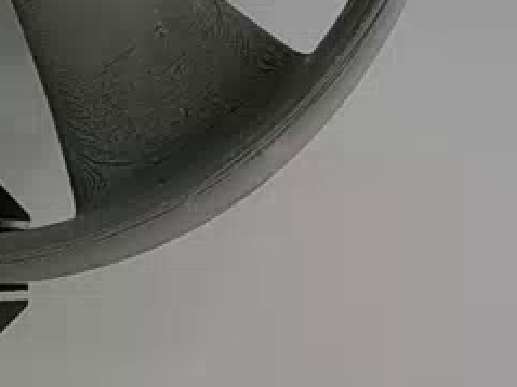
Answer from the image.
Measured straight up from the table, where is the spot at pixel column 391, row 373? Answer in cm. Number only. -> 0.0
